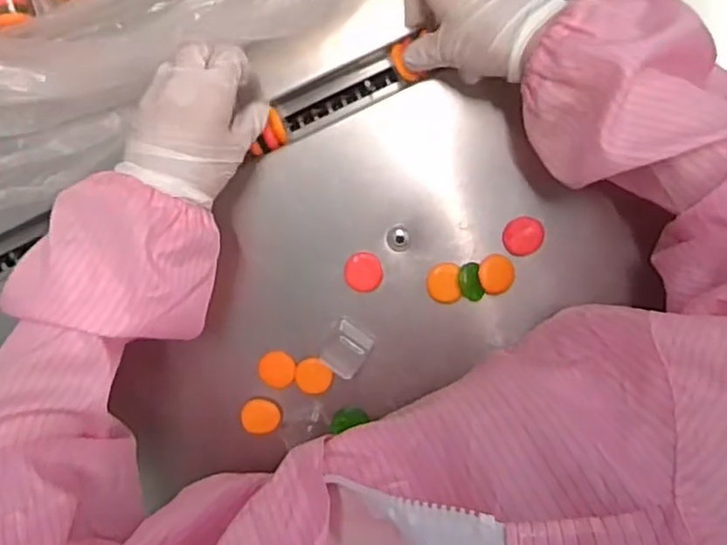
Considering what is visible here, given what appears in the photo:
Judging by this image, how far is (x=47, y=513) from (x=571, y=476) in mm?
261

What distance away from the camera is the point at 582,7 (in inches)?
14.36

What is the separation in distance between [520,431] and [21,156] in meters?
0.395

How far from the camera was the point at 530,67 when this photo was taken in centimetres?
37.2

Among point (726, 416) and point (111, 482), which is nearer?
point (726, 416)

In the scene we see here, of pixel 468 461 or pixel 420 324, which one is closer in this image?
pixel 468 461

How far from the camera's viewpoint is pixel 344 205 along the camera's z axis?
1.618 feet

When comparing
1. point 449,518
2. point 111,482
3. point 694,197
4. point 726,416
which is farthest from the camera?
point 111,482

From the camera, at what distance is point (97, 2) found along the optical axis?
473mm

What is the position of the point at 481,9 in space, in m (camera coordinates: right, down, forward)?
(0.069, -0.154, 0.381)

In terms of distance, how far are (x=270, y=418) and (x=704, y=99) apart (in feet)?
1.191

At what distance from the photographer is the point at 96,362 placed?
38.5 centimetres

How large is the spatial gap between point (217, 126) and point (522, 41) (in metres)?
0.191

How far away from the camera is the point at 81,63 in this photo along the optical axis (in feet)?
1.517

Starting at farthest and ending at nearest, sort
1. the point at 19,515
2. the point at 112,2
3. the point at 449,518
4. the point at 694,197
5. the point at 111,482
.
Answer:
the point at 112,2 → the point at 111,482 → the point at 694,197 → the point at 19,515 → the point at 449,518

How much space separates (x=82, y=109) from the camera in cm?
48.4

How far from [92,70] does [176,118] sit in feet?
0.387

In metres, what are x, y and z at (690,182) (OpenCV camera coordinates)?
(0.183, -0.050, 0.366)

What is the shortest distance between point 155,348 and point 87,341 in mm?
129

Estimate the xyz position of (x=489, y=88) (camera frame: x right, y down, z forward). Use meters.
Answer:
(0.090, -0.131, 0.466)

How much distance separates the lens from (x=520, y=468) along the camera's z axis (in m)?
0.292

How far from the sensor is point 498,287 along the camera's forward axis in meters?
0.480

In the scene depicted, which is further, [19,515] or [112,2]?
[112,2]
